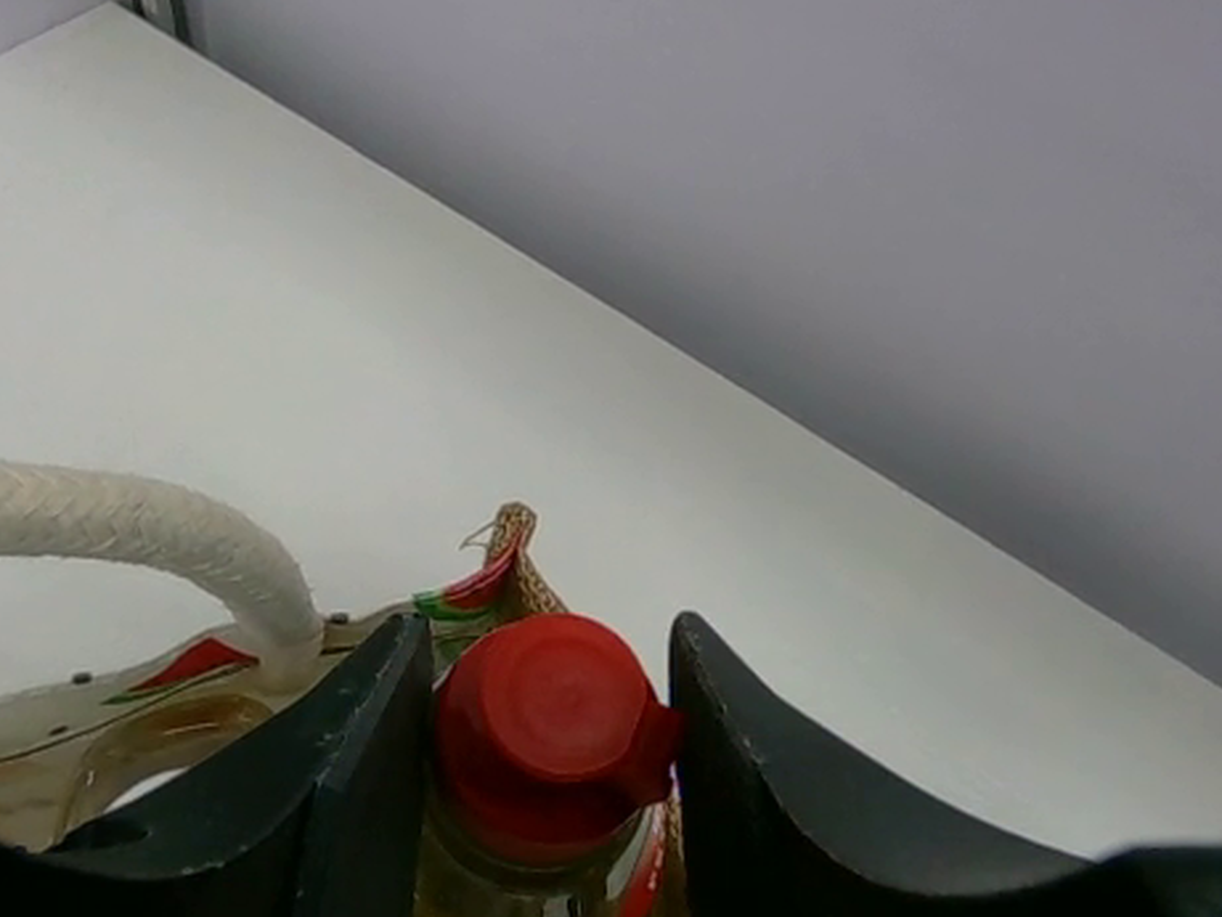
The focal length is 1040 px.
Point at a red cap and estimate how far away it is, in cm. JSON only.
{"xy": [557, 743], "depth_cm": 11.9}
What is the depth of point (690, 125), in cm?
40.8
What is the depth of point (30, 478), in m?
0.086
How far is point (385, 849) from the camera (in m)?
0.104
